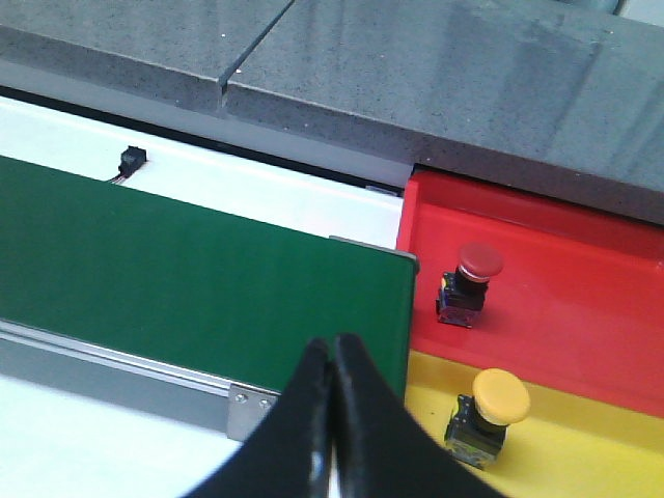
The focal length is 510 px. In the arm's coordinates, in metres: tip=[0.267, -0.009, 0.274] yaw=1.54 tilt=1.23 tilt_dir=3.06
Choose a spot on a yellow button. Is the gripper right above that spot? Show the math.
Yellow button: at (501, 396)
Spot straight below the gripper: below the image
Gap right in the image ≈ 0.132 m
Gap up in the image ≈ 0.120 m
Image right, in the arm's axes = (cos(yaw), sin(yaw)) = (cos(1.54), sin(1.54)) = (0.031, 1.000)
Image up, in the arm's axes = (-sin(yaw), cos(yaw)) = (-1.000, 0.031)
Move = gap right × image right + gap up × image up = 0.132 × (0.031, 1.000) + 0.120 × (-1.000, 0.031) = (-0.116, 0.136) m
New position = tip + move = (0.267, -0.009) + (-0.116, 0.136) = (0.151, 0.127) m
Distance to move = √((-0.116)² + 0.136²) = 0.179 m
Lined up (within 0.02 m)? 0.179 ≥ 0.02, so no
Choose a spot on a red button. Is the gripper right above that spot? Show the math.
Red button: at (480, 259)
Spot straight below the gripper: below the image
Gap right in the image ≈ 0.146 m
Gap up in the image ≈ 0.245 m
Image right, in the arm's axes = (cos(yaw), sin(yaw)) = (cos(1.54), sin(1.54)) = (0.031, 1.000)
Image up, in the arm's axes = (-sin(yaw), cos(yaw)) = (-1.000, 0.031)
Move = gap right × image right + gap up × image up = 0.146 × (0.031, 1.000) + 0.245 × (-1.000, 0.031) = (-0.240, 0.154) m
New position = tip + move = (0.267, -0.009) + (-0.240, 0.154) = (0.027, 0.145) m
Distance to move = √((-0.240)² + 0.154²) = 0.285 m
Lined up (within 0.02 m)? 0.285 ≥ 0.02, so no
